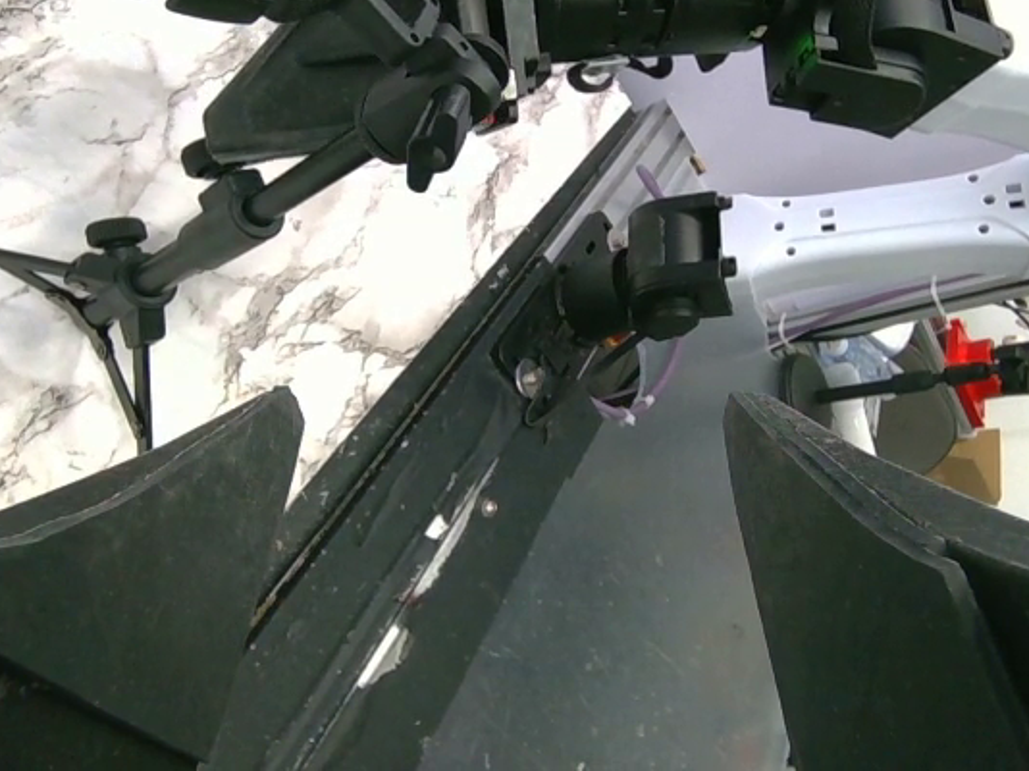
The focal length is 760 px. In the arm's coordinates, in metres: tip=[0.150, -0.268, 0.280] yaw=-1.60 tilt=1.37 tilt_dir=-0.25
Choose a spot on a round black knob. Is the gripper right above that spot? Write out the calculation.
Round black knob: at (112, 232)
Going straight down, the gripper lands at: (68, 525)
Offset right in the image ≈ -0.027 m (measured in the arm's xy plane; from this camera angle, the point appears right of the landing spot)
Offset up in the image ≈ 0.104 m
Image right, in the arm's axes = (cos(yaw), sin(yaw)) = (cos(-1.60), sin(-1.60)) = (-0.029, -1.000)
Image up, in the arm's axes = (-sin(yaw), cos(yaw)) = (1.000, -0.029)
Move = offset right × image right + offset up × image up = -0.027 × (-0.029, -1.000) + 0.104 × (1.000, -0.029) = (0.105, 0.024) m
New position = tip + move = (0.150, -0.268) + (0.105, 0.024) = (0.255, -0.244) m
Distance to move = √(0.105² + 0.024²) = 0.108 m
Lined up (within 0.02 m)? 0.108 ≥ 0.02, so no
